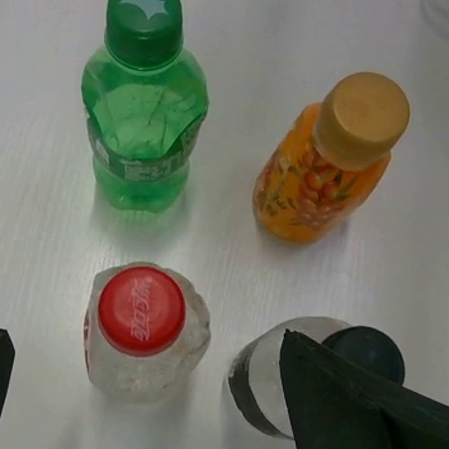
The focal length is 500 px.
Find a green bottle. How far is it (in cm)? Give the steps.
Pixel: (146, 99)
Opposite edges: (83, 104), (205, 85)
Size in the image = √((205 - 83)² + (104 - 85)²) = 123 px
Physical size ≈ 6.1 cm
Depth = focal length · physical size / size in the image = 500 · 6.1 / 123 = 24.8 cm
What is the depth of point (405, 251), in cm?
33.9
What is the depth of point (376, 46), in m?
0.38
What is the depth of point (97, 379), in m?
0.22
